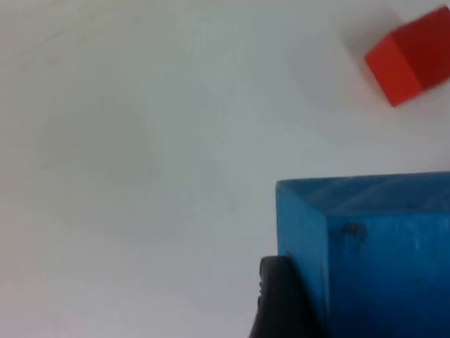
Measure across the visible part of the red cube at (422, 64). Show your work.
Real span ≈ 4.5 cm
Edge pixels: (403, 26), (433, 85)
Span in pixels = √((433 - 403)² + (85 - 26)²) = 66 px
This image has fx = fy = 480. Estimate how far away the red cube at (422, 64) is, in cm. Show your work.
Depth = focal length × real span / span in pixels = 480 × 4.5 / 66 = 32.7 cm
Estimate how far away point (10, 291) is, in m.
0.343
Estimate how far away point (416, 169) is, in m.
0.368
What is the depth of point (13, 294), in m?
0.343
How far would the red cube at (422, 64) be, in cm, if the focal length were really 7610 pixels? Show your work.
Depth = focal length × real span / span in pixels = 7610 × 4.5 / 66 = 518.9 cm
